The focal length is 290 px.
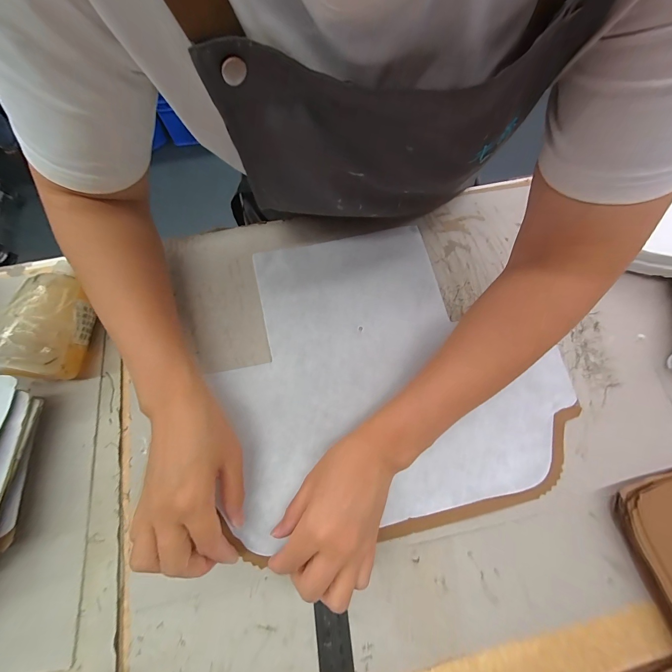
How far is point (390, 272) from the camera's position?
13.70 inches

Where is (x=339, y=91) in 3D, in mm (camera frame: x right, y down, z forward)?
(2, -146, 175)

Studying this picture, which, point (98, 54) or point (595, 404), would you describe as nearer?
point (98, 54)

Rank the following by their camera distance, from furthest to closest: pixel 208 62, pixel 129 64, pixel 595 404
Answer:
1. pixel 595 404
2. pixel 129 64
3. pixel 208 62

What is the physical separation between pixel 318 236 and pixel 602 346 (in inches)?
13.85

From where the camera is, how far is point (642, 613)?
0.26 metres

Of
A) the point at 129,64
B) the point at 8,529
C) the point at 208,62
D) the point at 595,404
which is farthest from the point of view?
the point at 595,404

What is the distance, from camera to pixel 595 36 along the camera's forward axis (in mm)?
158

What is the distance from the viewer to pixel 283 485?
0.28 metres

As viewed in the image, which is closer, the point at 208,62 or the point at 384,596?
the point at 208,62

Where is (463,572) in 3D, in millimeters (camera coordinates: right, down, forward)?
(116, 216, 268)

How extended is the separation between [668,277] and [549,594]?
375mm

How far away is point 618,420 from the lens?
30.8 centimetres

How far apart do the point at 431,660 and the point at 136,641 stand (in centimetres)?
24.8

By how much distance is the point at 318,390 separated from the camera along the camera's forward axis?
31.0cm

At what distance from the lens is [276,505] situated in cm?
27.8

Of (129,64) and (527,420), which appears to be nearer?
(129,64)

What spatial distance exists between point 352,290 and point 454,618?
32.3cm

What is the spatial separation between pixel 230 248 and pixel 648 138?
35.5 centimetres

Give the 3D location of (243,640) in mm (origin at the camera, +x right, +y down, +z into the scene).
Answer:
(-79, 259, 251)

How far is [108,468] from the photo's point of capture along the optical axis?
28.1 cm

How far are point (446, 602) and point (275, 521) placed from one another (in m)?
0.17

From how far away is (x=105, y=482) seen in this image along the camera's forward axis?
277 millimetres
